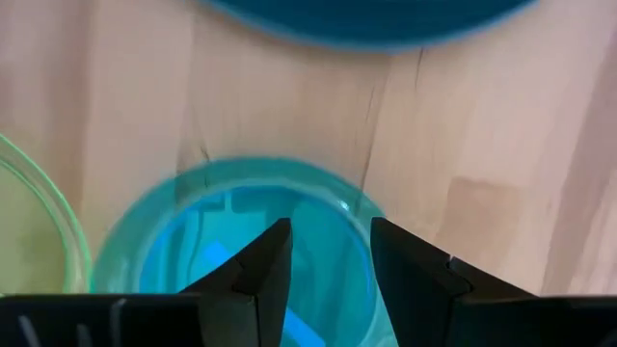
Compared with the jaws, the cyan plate located at (194, 252) is off to the left.
Along where the gripper points, the separation between its tips and the cyan plate located at (194, 252) is 3.7cm.
